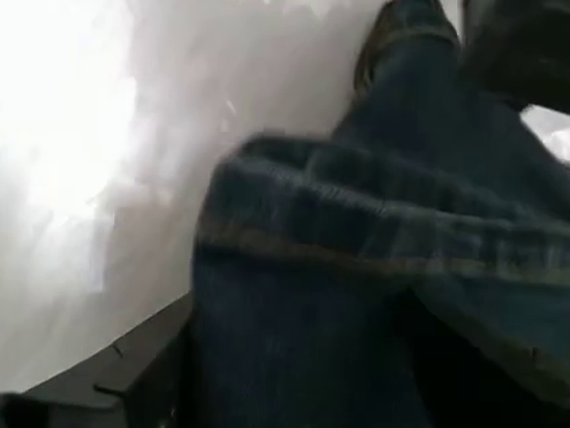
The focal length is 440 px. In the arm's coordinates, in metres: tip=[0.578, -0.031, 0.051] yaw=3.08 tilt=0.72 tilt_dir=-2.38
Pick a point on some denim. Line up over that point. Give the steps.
Denim: pixel (309, 386)
Going straight down, the gripper lands at: (306, 310)
Error right in the picture ≈ -0.004 m
Error up in the picture ≈ -0.017 m
Picture right, in the arm's axes = (cos(yaw), sin(yaw)) = (cos(3.08), sin(3.08)) = (-0.998, 0.062)
Picture up, in the arm's axes = (-sin(yaw), cos(yaw)) = (-0.062, -0.998)
Move = error right · picture right + error up · picture up = -0.004 · (-0.998, 0.062) + (-0.017) · (-0.062, -0.998) = (0.005, 0.017) m
Goal = tip + move = (0.578, -0.031) + (0.005, 0.017) = (0.583, -0.014) m
Length of the move = √(0.005² + 0.017²) = 0.018 m
Lined up already (within 0.02 m)? 0.018 < 0.02, so yes
